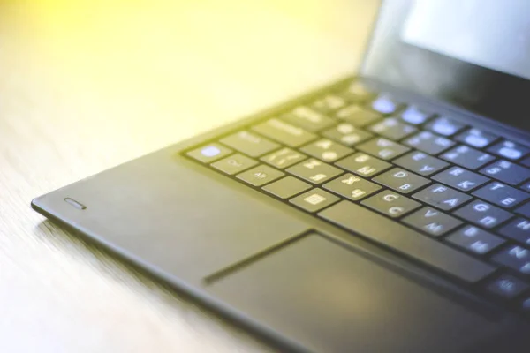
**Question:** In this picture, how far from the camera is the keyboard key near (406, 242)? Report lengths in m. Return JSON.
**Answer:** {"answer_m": 0.43}

